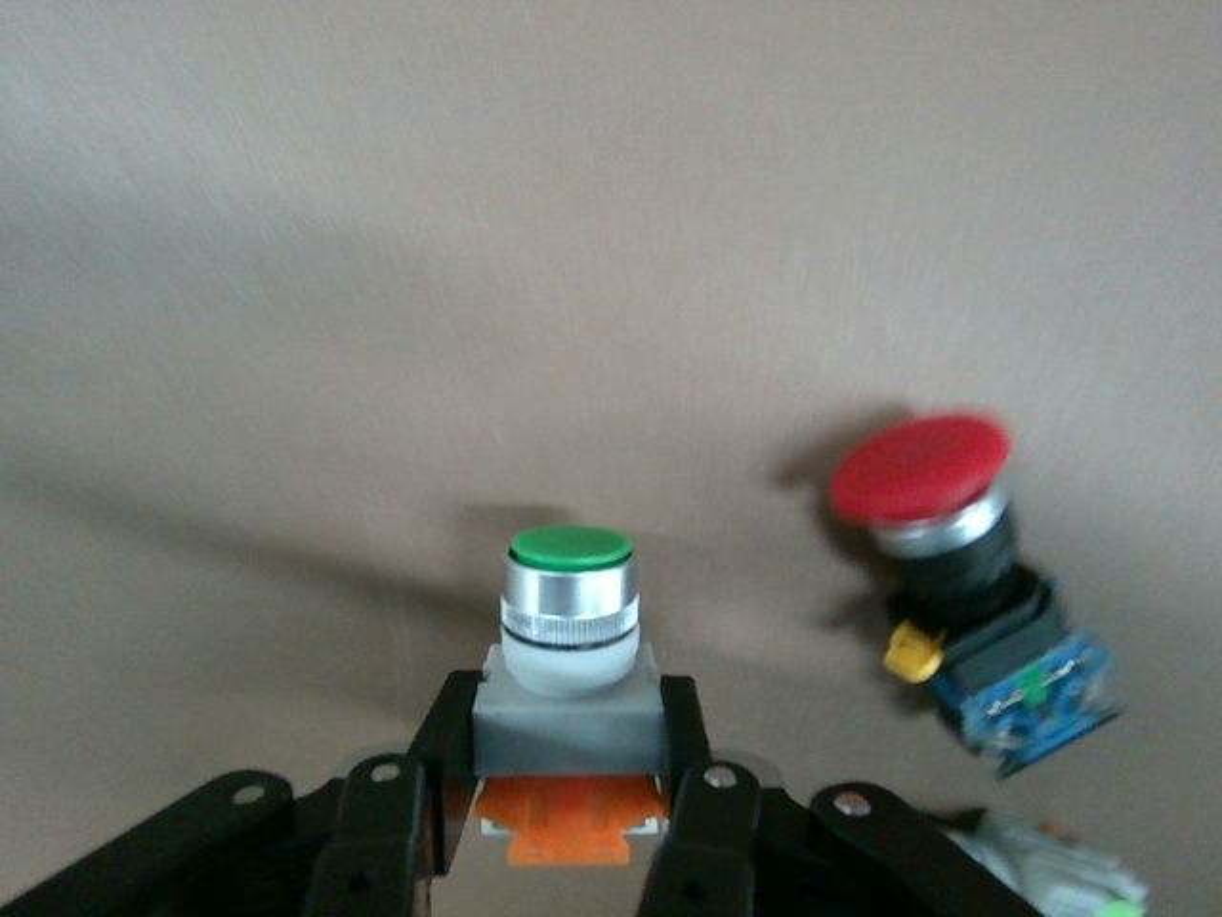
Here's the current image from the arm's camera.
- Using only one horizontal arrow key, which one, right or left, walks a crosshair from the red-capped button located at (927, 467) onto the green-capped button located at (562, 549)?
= left
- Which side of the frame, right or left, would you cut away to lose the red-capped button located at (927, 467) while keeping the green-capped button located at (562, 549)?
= right
